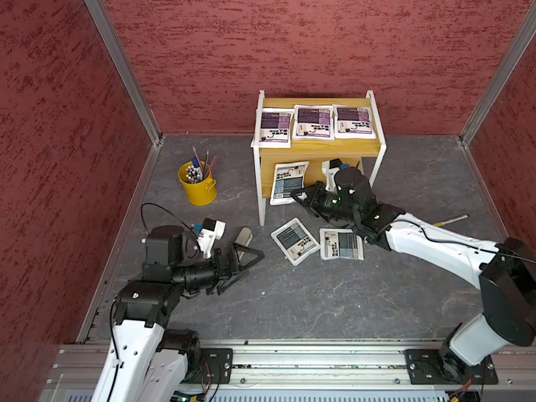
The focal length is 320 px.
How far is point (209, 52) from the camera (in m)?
1.00
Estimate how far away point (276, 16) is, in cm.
90.8
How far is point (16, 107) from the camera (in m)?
0.65
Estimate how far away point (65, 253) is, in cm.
78.6
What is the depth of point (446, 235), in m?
0.54
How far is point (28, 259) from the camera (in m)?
0.68
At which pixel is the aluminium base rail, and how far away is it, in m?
(256, 367), 0.766 m
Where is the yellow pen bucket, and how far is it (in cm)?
(204, 192), 99.7 cm
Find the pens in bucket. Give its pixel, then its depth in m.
(194, 172), 0.903 m
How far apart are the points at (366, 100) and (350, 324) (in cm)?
57.5
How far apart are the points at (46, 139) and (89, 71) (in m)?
0.24
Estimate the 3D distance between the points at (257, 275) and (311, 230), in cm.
20.2
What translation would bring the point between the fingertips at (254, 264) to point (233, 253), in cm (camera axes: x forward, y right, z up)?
-7.7, -3.0, 4.4
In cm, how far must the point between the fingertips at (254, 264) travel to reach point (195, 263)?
13.0
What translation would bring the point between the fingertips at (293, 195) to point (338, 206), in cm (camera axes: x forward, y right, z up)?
-10.8, 10.1, -1.4
